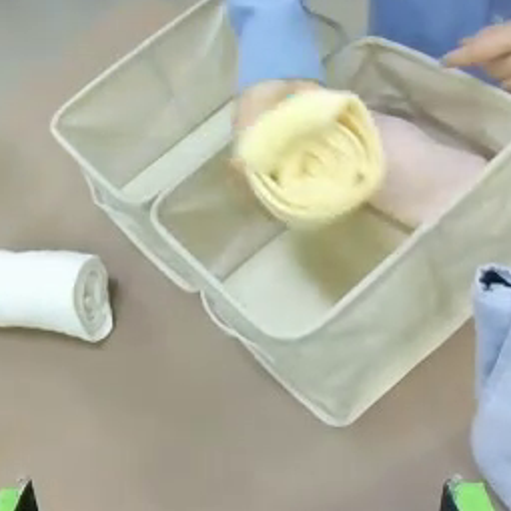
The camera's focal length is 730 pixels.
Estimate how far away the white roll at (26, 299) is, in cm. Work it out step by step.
Physical size: about 8.3 cm
Edge pixels: (22, 328), (35, 251)
Size in pixels = sqrt((35 - 22)^2 + (328 - 251)^2) = 78 px
Depth = focal length * physical size / size in pixels = 730 * 8.3 / 78 = 77.7 cm
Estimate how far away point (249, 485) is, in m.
0.609
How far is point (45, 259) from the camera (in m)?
0.747
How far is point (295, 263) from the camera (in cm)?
71.8
